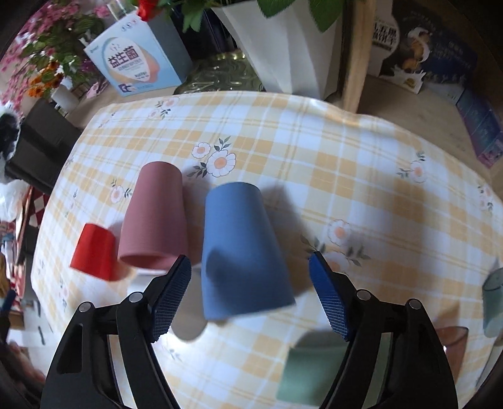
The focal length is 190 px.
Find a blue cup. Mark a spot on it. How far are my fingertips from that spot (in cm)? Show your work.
Where the fingertips would meet: at (249, 263), depth ≈ 12.9 cm
Blue cup: at (245, 271), depth ≈ 12.2 cm
Forward = object depth - fingertip depth = 12.2 - 12.9 = -0.7 cm
Right of the fingertips ≈ -0.3 cm
Down from the fingertips ≈ 0.4 cm
Total distance = sqrt(forward^2 + right^2 + down^2) = sqrt((-0.7)^2 + (-0.3)^2 + 0.4^2) = 0.9 cm
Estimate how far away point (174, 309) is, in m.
0.082
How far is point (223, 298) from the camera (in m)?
0.115
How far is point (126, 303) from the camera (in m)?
0.061
